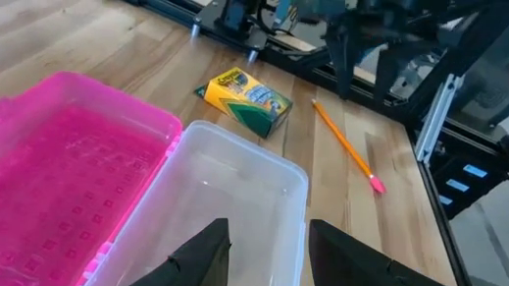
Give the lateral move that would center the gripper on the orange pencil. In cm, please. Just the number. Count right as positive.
+16.2
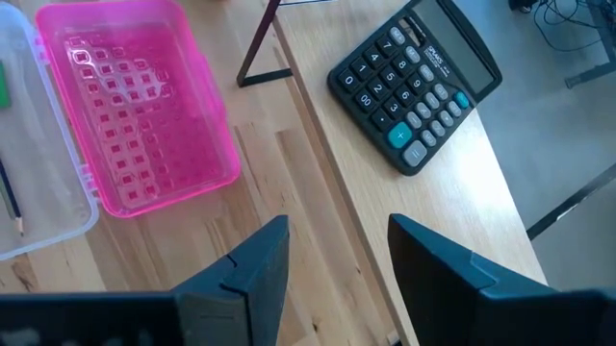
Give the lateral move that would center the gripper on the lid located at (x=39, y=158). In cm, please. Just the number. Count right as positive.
-26.9
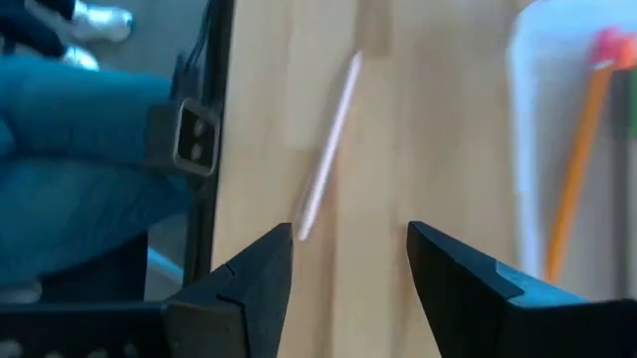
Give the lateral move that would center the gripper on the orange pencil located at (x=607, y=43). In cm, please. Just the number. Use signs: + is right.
+18.2
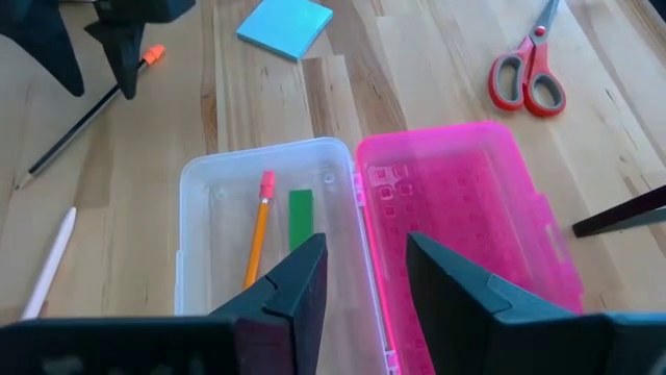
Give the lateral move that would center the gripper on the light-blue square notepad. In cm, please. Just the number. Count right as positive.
-7.0
